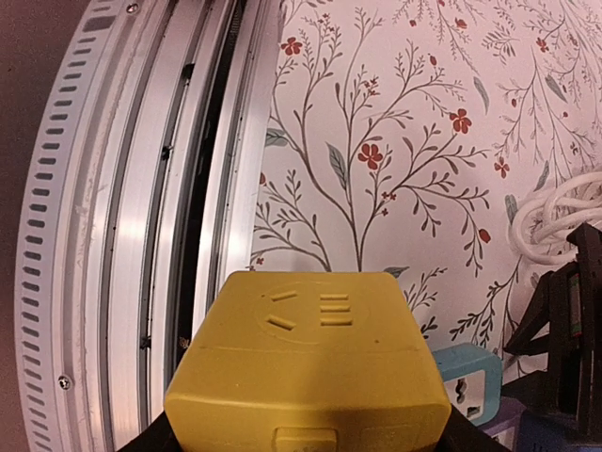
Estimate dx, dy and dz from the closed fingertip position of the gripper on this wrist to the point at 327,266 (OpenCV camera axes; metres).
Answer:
(0.013, -0.028, 0.092)

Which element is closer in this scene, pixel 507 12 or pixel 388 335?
pixel 388 335

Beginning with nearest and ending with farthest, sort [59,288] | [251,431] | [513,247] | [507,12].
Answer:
[251,431], [59,288], [513,247], [507,12]

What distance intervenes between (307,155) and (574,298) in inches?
6.41

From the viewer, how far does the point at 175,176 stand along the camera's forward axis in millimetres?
183

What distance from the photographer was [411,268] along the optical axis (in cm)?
19.0

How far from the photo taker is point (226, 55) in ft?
0.655

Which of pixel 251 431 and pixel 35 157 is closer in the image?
pixel 251 431

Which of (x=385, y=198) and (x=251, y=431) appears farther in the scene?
(x=385, y=198)

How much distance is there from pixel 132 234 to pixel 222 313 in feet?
0.416

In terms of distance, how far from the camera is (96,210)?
0.574 ft

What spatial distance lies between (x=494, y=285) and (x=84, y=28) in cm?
36.9

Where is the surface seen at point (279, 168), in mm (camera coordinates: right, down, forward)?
(-13, -33, 188)

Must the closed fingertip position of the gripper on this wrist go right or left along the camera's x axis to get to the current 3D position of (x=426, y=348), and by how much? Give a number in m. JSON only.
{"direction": "right", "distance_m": 0.028}

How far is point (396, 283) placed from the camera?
99mm

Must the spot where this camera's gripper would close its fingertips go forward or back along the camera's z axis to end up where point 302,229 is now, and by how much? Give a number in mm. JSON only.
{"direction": "forward", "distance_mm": 93}

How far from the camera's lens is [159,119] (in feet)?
0.606

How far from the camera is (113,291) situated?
173mm

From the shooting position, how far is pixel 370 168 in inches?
7.59

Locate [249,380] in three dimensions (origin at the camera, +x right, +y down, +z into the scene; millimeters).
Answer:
(-11, 32, 59)

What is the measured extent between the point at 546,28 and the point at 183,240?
0.397 m

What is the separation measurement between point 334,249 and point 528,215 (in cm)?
15.3

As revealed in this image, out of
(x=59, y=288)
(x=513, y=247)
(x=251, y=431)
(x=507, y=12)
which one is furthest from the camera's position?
(x=507, y=12)

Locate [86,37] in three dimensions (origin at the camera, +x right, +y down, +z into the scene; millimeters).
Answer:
(-171, -148, 183)

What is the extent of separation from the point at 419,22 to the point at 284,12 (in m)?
0.106

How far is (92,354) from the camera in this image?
0.546ft

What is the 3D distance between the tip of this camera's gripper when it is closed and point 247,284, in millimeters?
39
